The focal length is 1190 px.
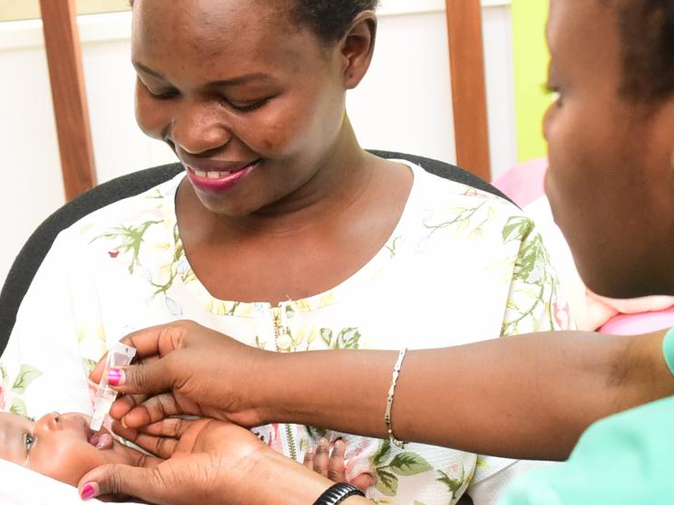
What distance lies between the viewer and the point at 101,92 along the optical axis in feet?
13.4

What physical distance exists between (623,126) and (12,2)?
3.77 m

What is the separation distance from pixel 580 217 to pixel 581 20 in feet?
0.50

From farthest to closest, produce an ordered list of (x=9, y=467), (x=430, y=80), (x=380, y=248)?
(x=430, y=80) → (x=380, y=248) → (x=9, y=467)

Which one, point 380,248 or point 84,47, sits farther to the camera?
point 84,47

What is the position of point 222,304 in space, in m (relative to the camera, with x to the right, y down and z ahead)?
(-0.15, 0.07, 1.50)

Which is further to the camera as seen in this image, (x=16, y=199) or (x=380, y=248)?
(x=16, y=199)

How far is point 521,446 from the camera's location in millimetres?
1307

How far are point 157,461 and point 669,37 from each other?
0.86 m

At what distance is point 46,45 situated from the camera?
3.76m

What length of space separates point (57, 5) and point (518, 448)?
283 centimetres

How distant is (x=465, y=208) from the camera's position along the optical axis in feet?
5.06

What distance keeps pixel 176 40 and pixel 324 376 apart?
412 mm

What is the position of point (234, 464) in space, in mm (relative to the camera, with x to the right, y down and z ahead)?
(-107, 223, 1240)

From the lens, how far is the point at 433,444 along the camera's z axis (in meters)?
1.33

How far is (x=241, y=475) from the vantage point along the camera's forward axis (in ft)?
4.01

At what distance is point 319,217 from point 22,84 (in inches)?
111

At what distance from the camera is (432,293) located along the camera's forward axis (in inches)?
57.9

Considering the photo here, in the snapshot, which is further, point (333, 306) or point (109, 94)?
point (109, 94)

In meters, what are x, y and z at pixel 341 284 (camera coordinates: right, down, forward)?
(0.00, 0.04, 1.48)

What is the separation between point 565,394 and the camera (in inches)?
50.5

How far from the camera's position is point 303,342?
146 centimetres

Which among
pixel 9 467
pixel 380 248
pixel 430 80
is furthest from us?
pixel 430 80
